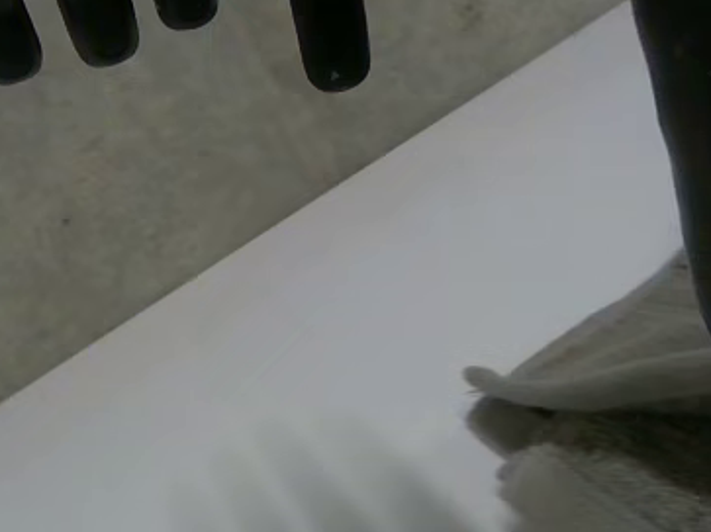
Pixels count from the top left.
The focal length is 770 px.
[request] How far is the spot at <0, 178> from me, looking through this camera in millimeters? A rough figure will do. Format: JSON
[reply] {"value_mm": 603}
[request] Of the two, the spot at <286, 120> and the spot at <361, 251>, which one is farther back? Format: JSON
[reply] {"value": "spot at <286, 120>"}
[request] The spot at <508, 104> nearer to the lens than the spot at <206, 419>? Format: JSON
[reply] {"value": false}
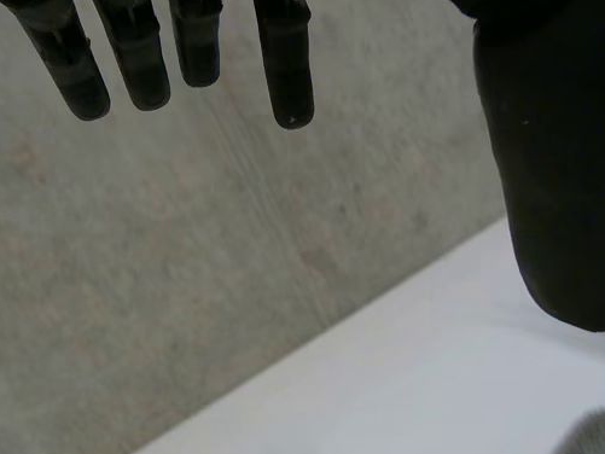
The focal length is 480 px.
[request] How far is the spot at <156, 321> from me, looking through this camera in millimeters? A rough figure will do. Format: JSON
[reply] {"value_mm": 637}
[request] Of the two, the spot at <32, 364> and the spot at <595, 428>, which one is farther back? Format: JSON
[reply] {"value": "spot at <32, 364>"}
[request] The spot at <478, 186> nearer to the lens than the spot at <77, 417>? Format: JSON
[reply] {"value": false}
